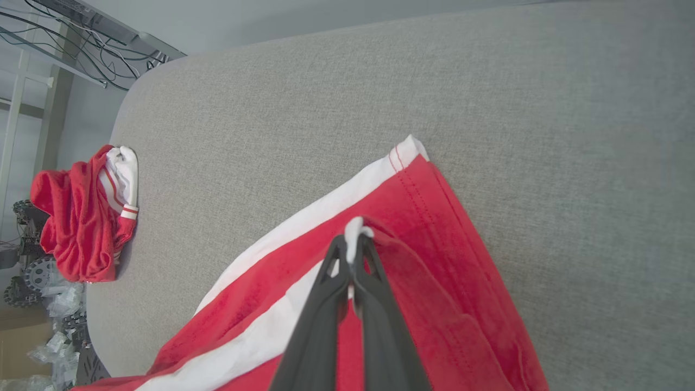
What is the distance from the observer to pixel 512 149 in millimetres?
158

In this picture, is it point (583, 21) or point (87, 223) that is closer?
point (583, 21)

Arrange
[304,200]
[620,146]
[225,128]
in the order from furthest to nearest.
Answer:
[225,128], [304,200], [620,146]

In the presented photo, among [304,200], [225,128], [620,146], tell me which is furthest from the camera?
[225,128]

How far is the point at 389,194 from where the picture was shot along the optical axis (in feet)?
0.579

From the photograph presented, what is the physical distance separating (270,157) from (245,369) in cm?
15.9

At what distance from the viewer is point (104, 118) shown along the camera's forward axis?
1241mm

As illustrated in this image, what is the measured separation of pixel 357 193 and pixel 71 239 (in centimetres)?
34.7

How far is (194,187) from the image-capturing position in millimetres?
264

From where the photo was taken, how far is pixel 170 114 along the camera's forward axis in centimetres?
31.7

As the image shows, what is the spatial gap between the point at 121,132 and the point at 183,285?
0.875 ft

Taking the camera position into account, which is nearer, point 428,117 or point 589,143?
point 589,143

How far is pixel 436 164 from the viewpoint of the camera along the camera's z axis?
0.568 ft

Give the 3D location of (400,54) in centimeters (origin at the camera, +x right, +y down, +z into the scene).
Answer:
(4.1, -10.4, 20.1)

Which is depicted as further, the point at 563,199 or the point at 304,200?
the point at 304,200

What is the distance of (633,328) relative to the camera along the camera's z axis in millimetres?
119

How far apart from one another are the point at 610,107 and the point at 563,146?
3.3 cm

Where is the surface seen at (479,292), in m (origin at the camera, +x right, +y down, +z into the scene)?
(0.072, 0.054, 0.146)

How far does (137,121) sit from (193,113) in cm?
12.2

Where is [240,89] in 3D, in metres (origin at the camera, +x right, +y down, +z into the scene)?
(-0.109, -0.107, 0.275)

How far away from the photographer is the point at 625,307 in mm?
121

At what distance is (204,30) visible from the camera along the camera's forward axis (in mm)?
595

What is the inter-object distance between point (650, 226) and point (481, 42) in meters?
0.139
